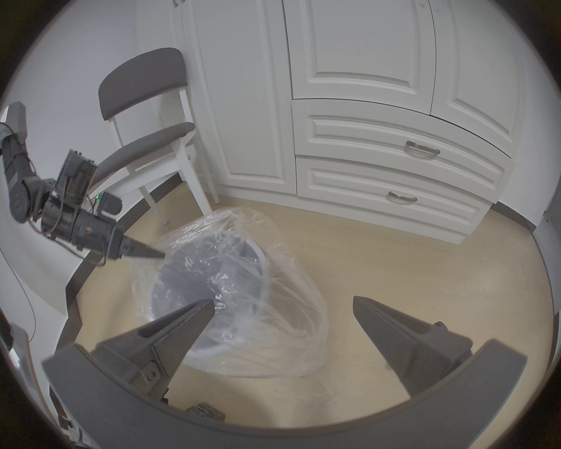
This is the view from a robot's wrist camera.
<question>What's the additional depth of the spot at pixel (244, 129) compared with the spot at pixel (401, 130)? Answer in m. Number only.</question>
<answer>0.197</answer>
<question>Between the spot at pixel (204, 165) and the spot at pixel (370, 196), which is further from where the shot was taken?</question>
<answer>spot at pixel (204, 165)</answer>
<question>Less than 0.41 m from the camera: is that where the spot at pixel (183, 188) is? Return a boolean.</question>
<answer>False</answer>
<question>Which is closer to where the photo was taken from, the spot at pixel (347, 215) or the spot at pixel (308, 263)?</question>
<answer>spot at pixel (308, 263)</answer>
<question>distance between the spot at pixel (183, 188) and the spot at pixel (244, 129)? Answer in m. Number only.</question>
<answer>0.779</answer>
<question>How far apart are the spot at pixel (370, 196) and the spot at pixel (347, 215) in real space, point to point? Answer in m. Number only.</question>
<answer>0.135</answer>
